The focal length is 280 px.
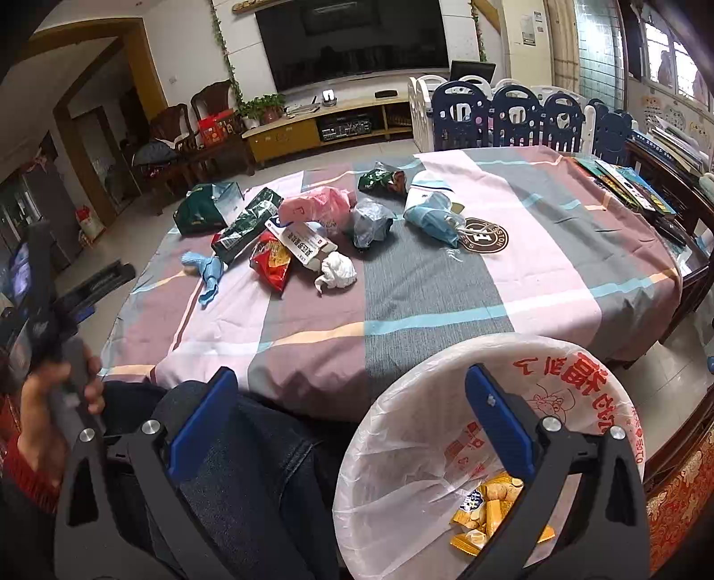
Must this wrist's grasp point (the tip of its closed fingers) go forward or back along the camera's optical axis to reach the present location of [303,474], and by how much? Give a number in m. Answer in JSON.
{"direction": "forward", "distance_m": 0.064}

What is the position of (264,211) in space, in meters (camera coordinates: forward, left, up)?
(0.420, 0.145, 0.127)

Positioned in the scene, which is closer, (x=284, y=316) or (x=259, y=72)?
(x=284, y=316)

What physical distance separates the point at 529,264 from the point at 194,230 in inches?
25.10

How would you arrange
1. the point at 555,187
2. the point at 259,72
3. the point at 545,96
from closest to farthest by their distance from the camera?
1. the point at 555,187
2. the point at 545,96
3. the point at 259,72

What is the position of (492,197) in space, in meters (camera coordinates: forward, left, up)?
(0.417, -0.243, 0.160)

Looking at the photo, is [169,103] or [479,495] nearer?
[479,495]

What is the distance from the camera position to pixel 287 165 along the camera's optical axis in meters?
2.208

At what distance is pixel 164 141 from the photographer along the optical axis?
207.2 cm

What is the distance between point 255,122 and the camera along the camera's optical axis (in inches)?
81.10

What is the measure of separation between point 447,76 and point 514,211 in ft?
8.553

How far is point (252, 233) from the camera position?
408 millimetres

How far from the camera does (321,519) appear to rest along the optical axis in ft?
0.598

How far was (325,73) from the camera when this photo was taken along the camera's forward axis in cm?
198.5

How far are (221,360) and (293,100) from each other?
2.743m

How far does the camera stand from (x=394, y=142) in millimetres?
2134

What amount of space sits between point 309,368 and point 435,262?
0.195 metres

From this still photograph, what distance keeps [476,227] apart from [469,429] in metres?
0.282

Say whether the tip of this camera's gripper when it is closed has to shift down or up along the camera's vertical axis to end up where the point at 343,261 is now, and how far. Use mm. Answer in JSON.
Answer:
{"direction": "up", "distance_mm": 70}

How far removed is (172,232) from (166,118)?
2768 millimetres

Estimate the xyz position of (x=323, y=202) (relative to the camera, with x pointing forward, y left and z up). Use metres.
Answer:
(0.317, 0.037, 0.104)

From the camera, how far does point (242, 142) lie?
2046 millimetres

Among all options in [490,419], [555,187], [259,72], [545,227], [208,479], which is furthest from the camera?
[259,72]

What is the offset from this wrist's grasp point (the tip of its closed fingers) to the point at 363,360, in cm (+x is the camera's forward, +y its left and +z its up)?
(12.8, -0.8, -3.1)

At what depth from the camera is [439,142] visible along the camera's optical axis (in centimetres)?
140.5

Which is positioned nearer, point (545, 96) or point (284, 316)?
point (284, 316)

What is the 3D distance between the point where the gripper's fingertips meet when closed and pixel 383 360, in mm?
131
